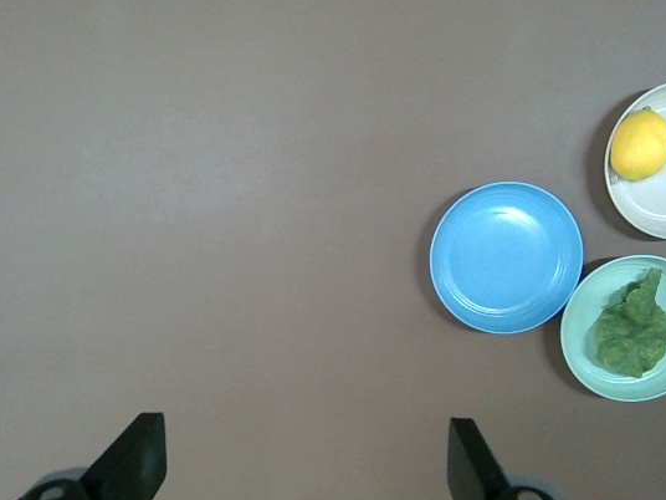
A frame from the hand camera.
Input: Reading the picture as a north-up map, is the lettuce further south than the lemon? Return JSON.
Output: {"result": "yes"}
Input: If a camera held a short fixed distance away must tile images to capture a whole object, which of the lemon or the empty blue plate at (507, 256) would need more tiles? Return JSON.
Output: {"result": "the empty blue plate"}
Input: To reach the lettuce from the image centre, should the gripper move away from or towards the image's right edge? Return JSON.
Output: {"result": "towards"}
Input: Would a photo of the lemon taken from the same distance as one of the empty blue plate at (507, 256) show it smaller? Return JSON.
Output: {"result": "yes"}
